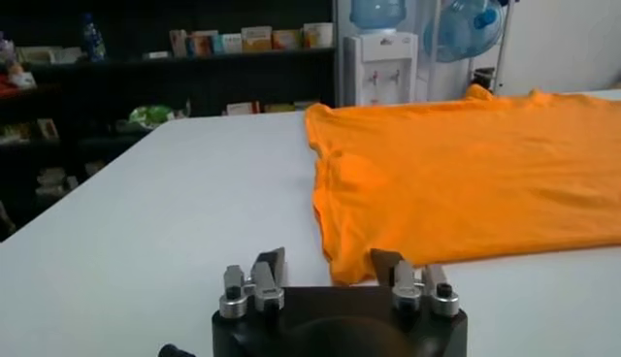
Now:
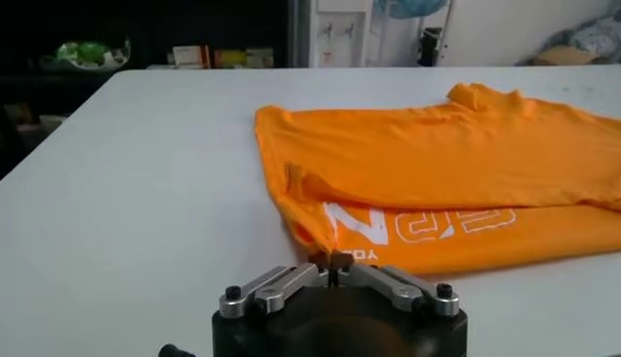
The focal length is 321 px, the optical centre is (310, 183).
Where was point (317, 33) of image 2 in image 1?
[363, 82]
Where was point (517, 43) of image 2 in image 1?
[583, 76]
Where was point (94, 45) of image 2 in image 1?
[160, 107]
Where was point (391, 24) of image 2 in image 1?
[439, 69]
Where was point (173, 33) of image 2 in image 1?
[227, 94]
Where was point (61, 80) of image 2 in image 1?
[131, 139]
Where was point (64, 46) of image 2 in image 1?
[135, 110]
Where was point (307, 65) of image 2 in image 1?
hidden
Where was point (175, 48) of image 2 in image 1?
[228, 106]
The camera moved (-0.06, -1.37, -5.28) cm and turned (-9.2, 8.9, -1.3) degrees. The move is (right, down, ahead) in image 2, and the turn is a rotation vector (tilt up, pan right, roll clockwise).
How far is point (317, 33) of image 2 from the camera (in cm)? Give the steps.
In image 1: (363, 82)
Lens distortion: small
Corrected for the turn = (363, 82) rotated by (9.2, -8.9, 1.3) degrees = (317, 24)
Shift in y = 24 − 33 = -9 px, too small to triangulate
Depth by eye ≈ 147.2 cm
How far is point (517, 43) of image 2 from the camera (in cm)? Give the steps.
In image 1: (583, 76)
Lens distortion: small
Corrected for the turn = (583, 76) rotated by (9.2, -8.9, 1.3) degrees = (523, 37)
Shift in x = 523 − 517 = 6 px, too small to triangulate
Depth by eye ≈ 206.0 cm
